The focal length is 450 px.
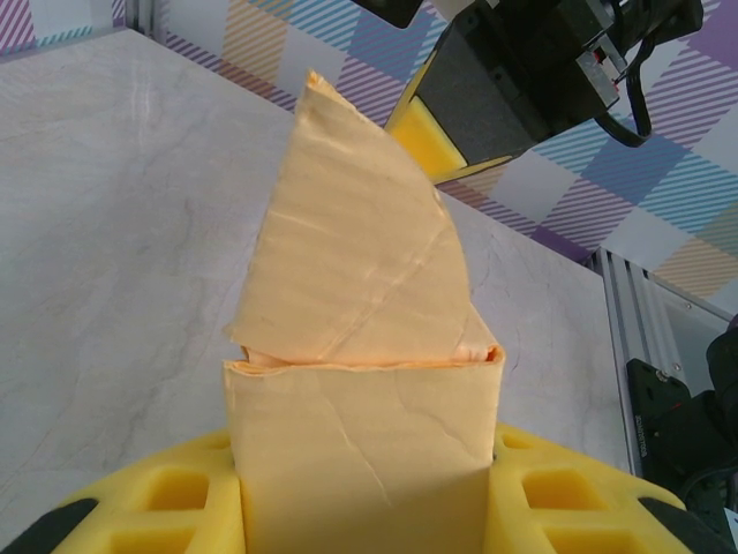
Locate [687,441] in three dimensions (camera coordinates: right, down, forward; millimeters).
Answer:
(274, 137, 377)

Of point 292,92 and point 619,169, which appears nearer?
point 619,169

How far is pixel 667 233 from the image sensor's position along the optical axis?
0.616m

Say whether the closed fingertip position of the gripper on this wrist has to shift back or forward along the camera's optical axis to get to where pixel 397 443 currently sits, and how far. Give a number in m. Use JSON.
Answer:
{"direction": "back", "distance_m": 0.027}

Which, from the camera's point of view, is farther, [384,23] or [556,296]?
[384,23]

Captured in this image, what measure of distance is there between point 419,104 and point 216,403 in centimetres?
22.7

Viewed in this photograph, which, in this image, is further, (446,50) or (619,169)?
(619,169)

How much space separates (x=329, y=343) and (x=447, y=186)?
63.8 cm

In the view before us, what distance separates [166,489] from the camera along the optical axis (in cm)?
6.3

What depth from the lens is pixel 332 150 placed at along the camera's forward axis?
0.066 m

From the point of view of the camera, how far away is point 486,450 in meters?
0.069

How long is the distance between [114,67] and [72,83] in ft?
0.216

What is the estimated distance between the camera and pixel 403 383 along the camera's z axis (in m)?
0.064

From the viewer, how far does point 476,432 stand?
2.64 inches

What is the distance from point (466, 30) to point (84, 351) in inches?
11.33

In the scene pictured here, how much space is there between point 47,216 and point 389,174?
0.380 metres

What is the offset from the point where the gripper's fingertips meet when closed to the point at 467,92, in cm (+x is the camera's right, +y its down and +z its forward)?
(4.2, -11.0, 8.9)

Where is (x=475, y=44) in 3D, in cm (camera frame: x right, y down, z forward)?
(4.7, -9.6, 18.5)

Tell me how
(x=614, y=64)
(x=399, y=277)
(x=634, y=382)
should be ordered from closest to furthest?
(x=399, y=277) < (x=614, y=64) < (x=634, y=382)

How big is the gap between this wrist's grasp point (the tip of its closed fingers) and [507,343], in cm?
37.9

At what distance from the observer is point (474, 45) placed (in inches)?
7.26

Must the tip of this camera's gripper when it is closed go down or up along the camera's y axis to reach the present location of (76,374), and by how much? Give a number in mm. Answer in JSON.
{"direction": "down", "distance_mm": 25}

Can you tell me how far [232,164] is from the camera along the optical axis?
47.8cm

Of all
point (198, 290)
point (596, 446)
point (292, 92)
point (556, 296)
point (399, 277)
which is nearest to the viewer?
point (399, 277)

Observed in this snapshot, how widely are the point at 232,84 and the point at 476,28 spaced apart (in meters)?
0.485

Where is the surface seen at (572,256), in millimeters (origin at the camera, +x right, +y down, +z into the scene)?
(315, -33, 677)

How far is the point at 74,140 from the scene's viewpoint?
418mm
